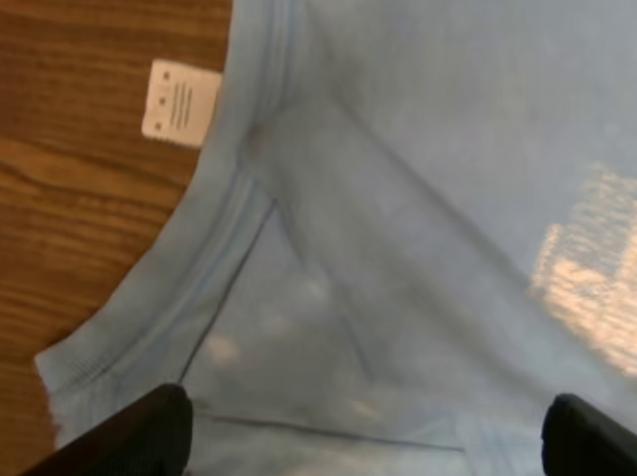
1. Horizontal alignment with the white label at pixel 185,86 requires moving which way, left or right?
left
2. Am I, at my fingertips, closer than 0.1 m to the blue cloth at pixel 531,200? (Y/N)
N
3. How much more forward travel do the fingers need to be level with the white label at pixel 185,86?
11.1 cm
